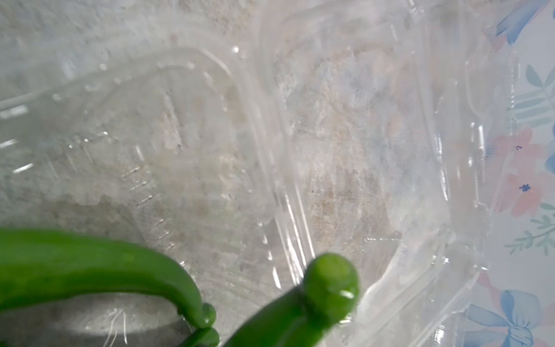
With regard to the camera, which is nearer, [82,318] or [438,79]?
[82,318]

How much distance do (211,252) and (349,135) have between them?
0.13 metres

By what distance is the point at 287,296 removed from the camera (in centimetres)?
6.6

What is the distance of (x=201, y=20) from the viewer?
0.12 m

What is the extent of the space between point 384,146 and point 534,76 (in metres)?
0.48

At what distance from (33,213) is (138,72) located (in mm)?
59

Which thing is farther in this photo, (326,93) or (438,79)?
(438,79)

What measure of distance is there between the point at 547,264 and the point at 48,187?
69.6 centimetres

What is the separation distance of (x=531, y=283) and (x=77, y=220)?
68.8cm

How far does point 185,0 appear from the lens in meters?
0.12

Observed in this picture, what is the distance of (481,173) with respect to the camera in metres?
0.56

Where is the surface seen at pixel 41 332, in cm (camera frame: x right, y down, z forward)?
(-7.9, 5.0, 7.8)

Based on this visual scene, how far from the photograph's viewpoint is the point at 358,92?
218 mm

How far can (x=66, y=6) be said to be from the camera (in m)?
0.09

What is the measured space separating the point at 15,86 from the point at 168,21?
0.06 meters

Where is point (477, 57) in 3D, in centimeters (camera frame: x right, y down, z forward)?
(28.6, -15.7, 47.5)

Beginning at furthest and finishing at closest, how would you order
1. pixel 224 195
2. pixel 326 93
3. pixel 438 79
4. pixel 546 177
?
pixel 546 177
pixel 438 79
pixel 326 93
pixel 224 195

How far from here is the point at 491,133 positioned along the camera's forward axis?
0.59m

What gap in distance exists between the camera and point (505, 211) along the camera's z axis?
56.8 centimetres

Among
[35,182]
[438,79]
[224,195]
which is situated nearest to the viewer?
[35,182]

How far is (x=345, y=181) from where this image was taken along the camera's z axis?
21.1 cm

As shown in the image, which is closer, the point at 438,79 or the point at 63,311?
the point at 63,311

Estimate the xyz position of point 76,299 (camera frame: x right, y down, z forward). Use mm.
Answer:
(-72, 42, 86)
